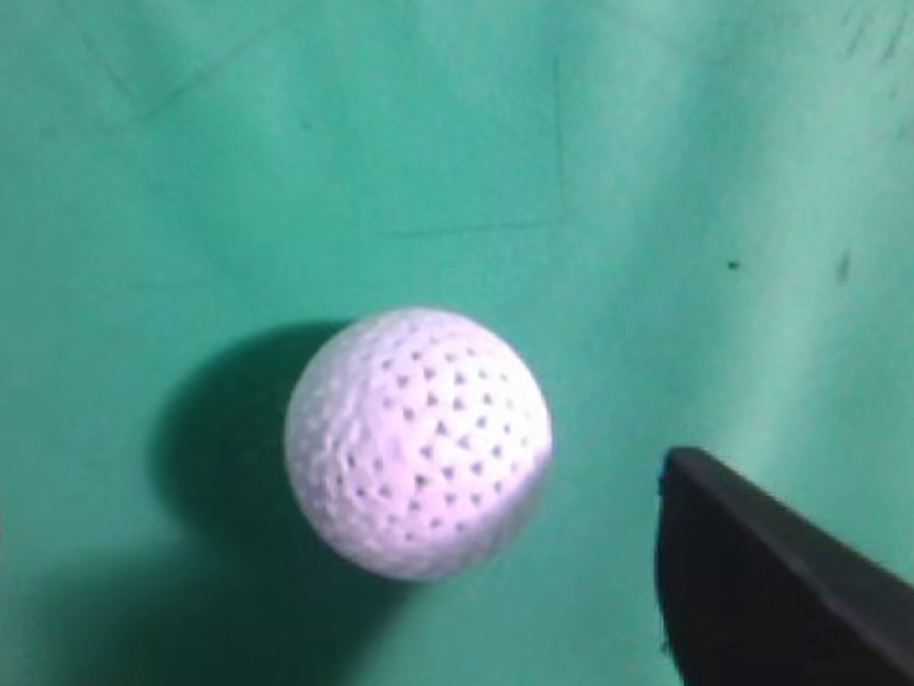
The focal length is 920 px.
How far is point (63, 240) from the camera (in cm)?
16.3
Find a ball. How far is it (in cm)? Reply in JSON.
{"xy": [417, 424], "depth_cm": 12.3}
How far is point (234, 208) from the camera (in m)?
0.162
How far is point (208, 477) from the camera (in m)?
0.162
